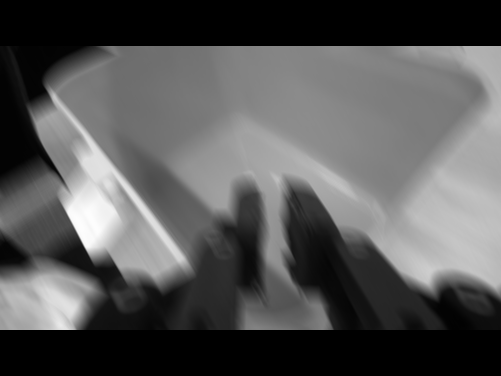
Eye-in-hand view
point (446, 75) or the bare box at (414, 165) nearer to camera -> point (446, 75)
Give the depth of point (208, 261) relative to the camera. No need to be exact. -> 61 mm
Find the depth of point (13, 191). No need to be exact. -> 1060 mm
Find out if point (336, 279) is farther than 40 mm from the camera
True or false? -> true
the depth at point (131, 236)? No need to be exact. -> 240 mm
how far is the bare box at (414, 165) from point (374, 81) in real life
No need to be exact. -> 63 mm
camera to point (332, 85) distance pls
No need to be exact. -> 188 mm
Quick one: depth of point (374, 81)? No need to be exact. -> 160 mm
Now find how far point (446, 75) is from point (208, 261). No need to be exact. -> 148 mm
